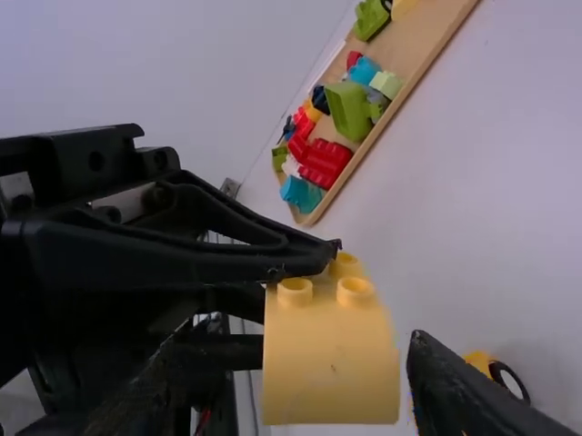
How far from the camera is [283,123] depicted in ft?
2.461

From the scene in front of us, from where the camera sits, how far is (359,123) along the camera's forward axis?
424 millimetres

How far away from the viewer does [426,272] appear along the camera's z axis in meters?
0.294

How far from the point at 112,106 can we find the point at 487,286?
74.2cm

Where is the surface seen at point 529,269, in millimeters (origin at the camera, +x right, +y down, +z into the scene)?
(152, 30, 226)

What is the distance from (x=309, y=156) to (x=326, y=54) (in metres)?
0.290

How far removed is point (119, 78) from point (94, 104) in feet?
0.251

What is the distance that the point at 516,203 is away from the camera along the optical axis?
9.84 inches

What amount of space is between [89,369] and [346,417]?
0.083m

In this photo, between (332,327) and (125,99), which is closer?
(332,327)

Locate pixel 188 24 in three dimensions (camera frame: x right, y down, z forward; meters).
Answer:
(-0.192, -0.366, 0.656)

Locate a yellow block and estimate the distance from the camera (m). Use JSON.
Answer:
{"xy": [331, 367], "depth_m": 0.080}

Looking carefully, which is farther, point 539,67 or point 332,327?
point 539,67

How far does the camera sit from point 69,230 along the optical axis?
98mm

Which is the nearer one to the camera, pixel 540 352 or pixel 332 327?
pixel 332 327

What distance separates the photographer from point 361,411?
82 mm

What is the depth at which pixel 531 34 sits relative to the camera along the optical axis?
297 mm

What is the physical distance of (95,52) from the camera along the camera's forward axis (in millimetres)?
661
